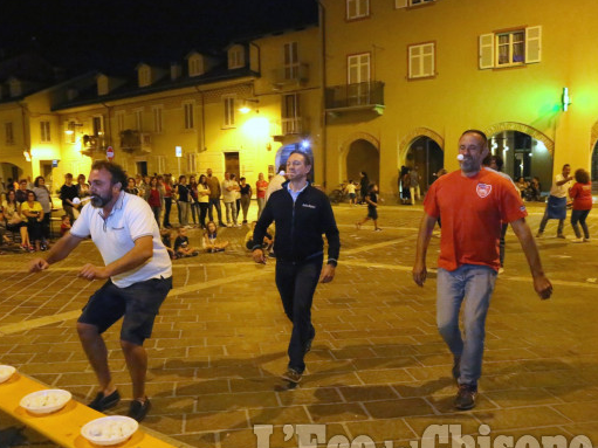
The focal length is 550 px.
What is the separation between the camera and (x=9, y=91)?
4035cm

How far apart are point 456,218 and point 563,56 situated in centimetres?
2099

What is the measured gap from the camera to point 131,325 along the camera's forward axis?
12.0 feet

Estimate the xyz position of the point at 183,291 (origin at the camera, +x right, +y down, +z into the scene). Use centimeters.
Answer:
(-167, 98, 776)

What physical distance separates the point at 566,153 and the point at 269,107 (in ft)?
47.8

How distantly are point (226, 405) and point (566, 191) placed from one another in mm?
10729

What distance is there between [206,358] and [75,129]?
37171 millimetres

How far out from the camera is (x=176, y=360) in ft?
16.0

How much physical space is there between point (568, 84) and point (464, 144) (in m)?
20.6

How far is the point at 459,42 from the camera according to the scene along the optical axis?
23805 millimetres

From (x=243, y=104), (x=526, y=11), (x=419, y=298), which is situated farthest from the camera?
(x=243, y=104)

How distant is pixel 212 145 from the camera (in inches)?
1250

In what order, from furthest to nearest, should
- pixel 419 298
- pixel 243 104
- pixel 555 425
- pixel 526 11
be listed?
pixel 243 104 → pixel 526 11 → pixel 419 298 → pixel 555 425

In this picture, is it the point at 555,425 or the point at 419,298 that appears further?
the point at 419,298

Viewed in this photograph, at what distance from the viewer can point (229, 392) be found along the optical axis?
417 cm

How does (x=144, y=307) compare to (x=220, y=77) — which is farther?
(x=220, y=77)

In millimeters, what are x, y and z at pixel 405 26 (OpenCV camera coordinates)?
(4787, -8923, 25049)

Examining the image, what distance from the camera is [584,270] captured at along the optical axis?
9020 millimetres

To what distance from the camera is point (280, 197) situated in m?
4.46

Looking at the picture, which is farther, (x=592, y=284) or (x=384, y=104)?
(x=384, y=104)

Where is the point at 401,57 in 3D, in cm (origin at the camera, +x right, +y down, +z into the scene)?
(467, -757, 2525)

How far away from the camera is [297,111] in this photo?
28.5 metres

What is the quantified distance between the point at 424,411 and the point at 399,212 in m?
17.9
